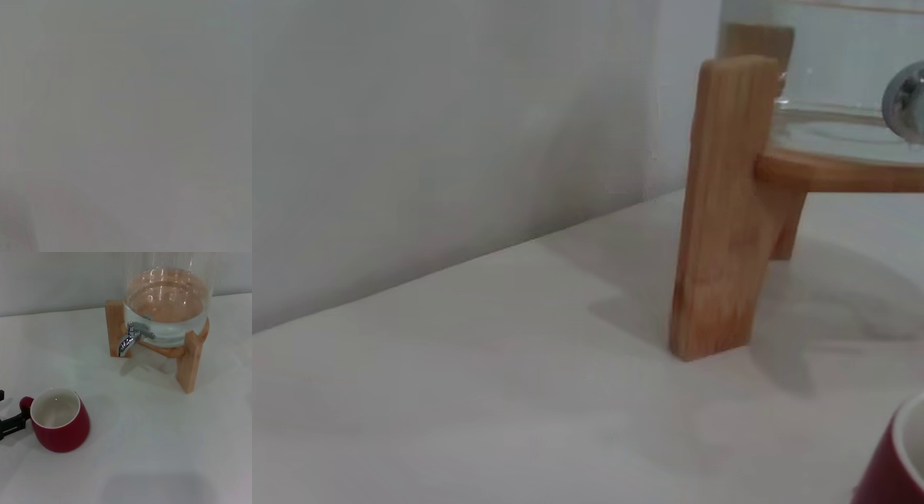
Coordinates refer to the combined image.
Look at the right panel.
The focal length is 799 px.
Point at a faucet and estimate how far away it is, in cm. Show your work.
Position in the image: (908, 99)
Endpoints: (902, 69), (902, 137)
Size in pixels = 137 - 69 = 68 px
Actual size ≈ 2.7 cm
Distance = focal length × actual size / size in pixels = 799 × 2.7 / 68 = 31.7 cm
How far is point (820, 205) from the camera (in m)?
0.583
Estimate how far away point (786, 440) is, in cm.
33.6
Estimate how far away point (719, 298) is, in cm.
38.0
